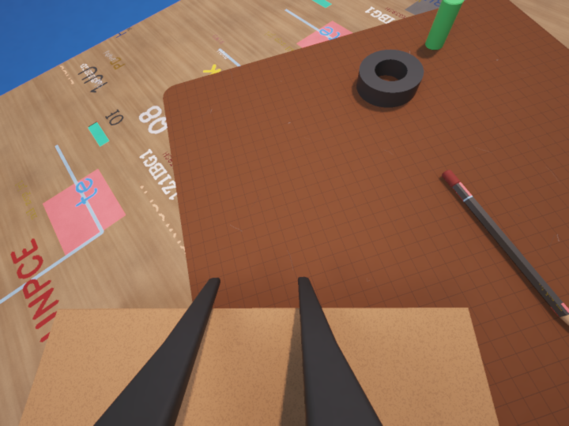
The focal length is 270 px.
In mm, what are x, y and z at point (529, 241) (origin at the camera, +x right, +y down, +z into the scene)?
(190, 22, 207)

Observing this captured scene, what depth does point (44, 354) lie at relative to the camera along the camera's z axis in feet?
0.519

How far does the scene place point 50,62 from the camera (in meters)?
1.369

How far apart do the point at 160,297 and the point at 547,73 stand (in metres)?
0.430

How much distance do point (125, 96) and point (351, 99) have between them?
26.5 centimetres

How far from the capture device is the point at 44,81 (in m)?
0.345

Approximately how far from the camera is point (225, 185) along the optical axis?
25.3 cm

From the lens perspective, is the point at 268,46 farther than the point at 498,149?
Yes

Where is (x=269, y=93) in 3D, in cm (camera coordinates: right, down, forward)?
(-1.6, -13.4, 29.8)

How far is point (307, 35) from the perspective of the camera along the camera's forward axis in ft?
1.098

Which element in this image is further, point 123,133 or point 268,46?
point 268,46

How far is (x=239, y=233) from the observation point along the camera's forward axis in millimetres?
232

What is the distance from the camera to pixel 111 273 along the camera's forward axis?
229 millimetres

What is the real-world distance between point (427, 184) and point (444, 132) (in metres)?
0.062

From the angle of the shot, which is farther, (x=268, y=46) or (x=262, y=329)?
(x=268, y=46)

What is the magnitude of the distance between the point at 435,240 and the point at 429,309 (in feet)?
0.272

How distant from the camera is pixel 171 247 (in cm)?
23.4
